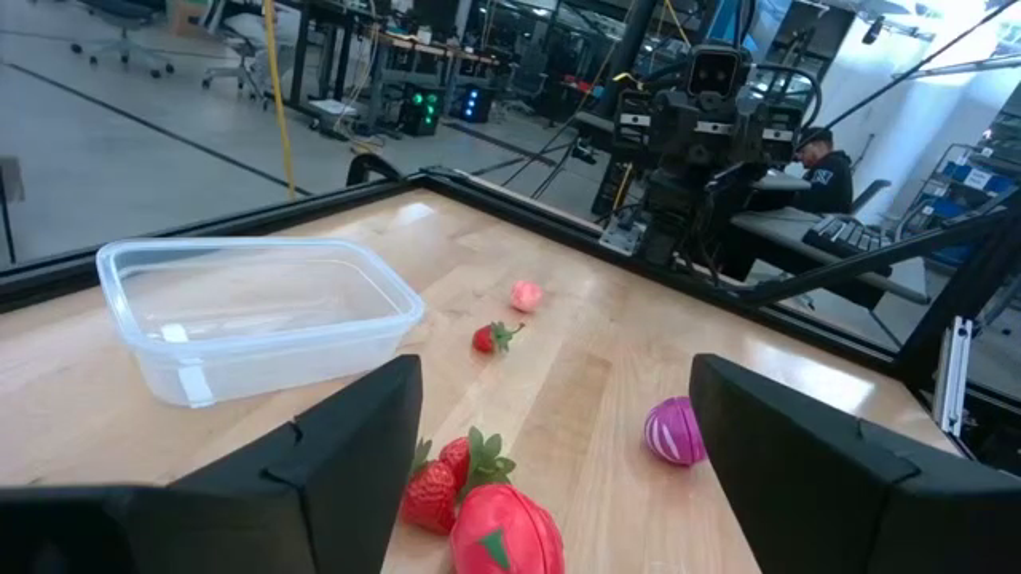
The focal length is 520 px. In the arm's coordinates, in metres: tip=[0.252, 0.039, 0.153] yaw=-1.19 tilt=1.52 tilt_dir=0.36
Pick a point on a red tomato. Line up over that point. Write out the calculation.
Red tomato: pixel (504, 536)
Spot straight below the gripper: below the picture
Offset right in the picture ~ 0.022 m
Offset up in the picture ~ 0.066 m
Picture right, in the arm's axes = (cos(yaw), sin(yaw)) = (cos(-1.19), sin(-1.19)) = (0.372, -0.928)
Picture up, in the arm's axes = (-sin(yaw), cos(yaw)) = (0.928, 0.372)
Move = offset right * picture right + offset up * picture up = 0.022 * (0.372, -0.928) + 0.066 * (0.928, 0.372) = (0.069, 0.004) m
Goal = tip + move = (0.252, 0.039) + (0.069, 0.004) = (0.321, 0.043) m
Distance to move = sqrt(0.069**2 + 0.004**2) = 0.069 m
Lined up before the move (within 0.02 m)? 0.069 >= 0.02, so no
